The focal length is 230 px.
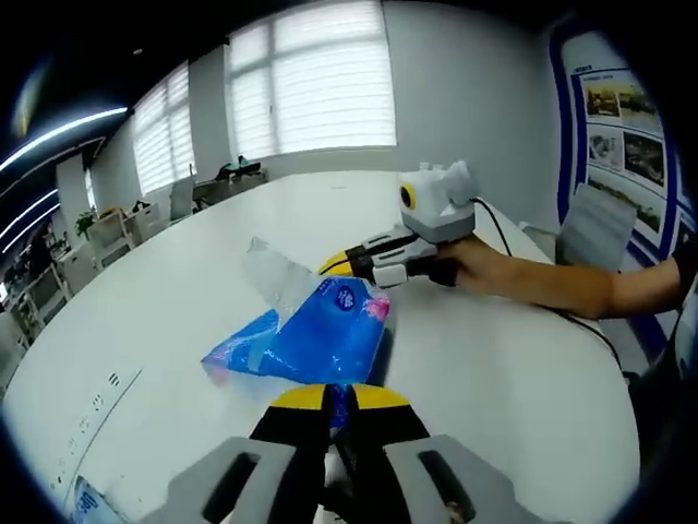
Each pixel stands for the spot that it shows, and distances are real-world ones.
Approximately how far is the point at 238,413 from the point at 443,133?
6.726 feet

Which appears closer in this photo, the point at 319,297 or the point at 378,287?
the point at 319,297

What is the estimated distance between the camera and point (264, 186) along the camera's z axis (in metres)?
1.174

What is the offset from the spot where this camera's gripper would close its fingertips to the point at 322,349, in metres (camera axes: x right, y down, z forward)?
(-0.012, -0.002, 0.023)

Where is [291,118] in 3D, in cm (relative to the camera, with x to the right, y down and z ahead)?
(-48.6, -146.6, 173.9)

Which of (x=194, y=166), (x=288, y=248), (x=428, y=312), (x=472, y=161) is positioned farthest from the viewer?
(x=194, y=166)

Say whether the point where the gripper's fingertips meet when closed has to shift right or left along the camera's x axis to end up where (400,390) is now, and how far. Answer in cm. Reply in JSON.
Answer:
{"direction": "right", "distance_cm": 4.8}

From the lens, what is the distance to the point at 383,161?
5.827ft

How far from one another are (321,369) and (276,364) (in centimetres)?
2.9

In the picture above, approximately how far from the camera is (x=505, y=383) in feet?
0.497

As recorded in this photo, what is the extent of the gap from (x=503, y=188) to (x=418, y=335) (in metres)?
2.021

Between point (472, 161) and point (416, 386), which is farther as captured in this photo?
point (472, 161)

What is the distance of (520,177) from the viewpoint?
4.650 feet

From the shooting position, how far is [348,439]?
0.126m

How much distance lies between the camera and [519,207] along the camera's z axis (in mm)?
1558

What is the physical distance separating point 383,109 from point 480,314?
1.965 metres

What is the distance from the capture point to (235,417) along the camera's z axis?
14.8 cm

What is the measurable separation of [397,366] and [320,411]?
12.2cm

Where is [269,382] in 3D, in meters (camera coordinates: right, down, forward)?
(-0.065, 0.092, 0.180)

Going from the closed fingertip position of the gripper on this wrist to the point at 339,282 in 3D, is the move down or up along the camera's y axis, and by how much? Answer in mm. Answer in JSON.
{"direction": "up", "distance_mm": 46}

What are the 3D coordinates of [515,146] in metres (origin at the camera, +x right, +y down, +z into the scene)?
(1.435, -1.088, 1.300)

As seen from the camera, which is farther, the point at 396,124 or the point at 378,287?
the point at 396,124

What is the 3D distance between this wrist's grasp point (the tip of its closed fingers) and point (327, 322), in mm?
45

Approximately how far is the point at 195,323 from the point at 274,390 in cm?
15.4

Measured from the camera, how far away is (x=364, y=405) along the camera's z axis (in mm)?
87

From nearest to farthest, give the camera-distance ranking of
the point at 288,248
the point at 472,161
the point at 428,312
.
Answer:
the point at 428,312 < the point at 288,248 < the point at 472,161

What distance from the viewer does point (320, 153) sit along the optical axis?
1.860 m
